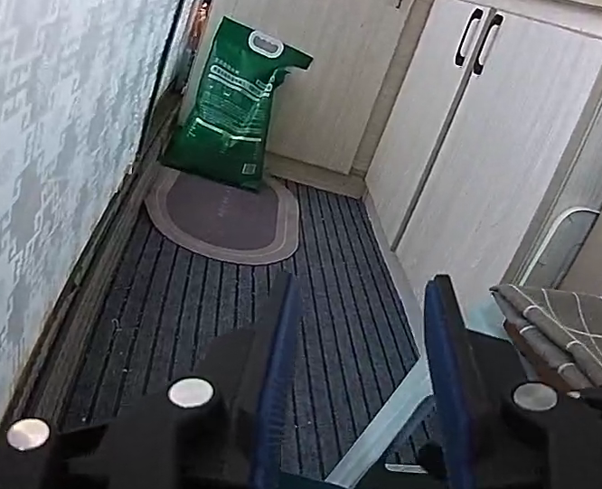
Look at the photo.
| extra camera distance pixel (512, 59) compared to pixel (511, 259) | 12.1 cm |
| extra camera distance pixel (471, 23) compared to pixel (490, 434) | 99.2 cm |
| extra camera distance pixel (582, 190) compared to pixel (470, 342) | 63.2 cm |
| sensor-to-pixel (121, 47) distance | 61.1 cm |
